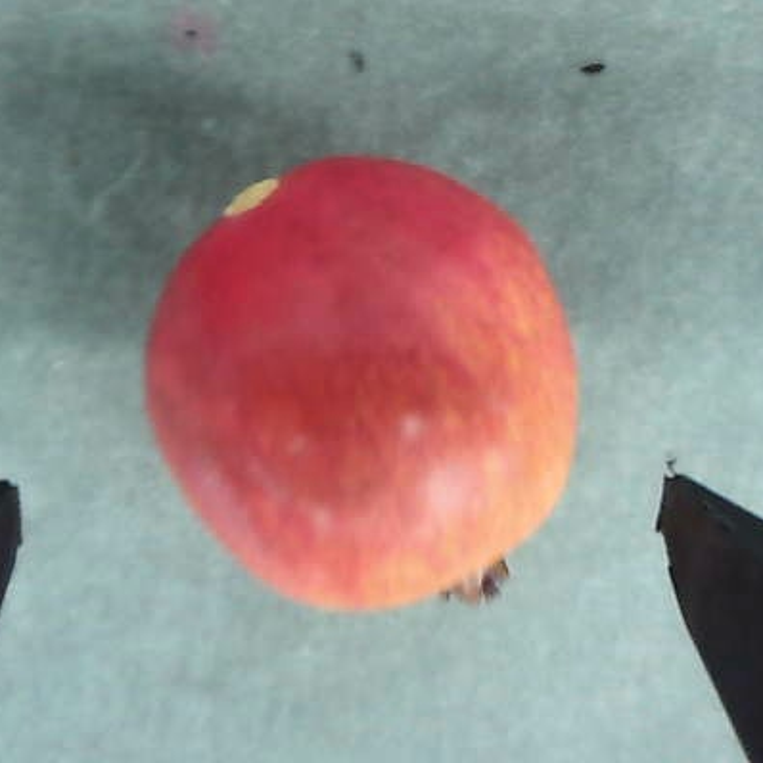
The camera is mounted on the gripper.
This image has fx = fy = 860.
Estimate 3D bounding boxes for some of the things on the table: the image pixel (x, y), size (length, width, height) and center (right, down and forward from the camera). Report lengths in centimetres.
- red pomegranate: [361, 378]; [7.1, 7.0, 7.5]; [-0.6, -0.5, 16.4] cm

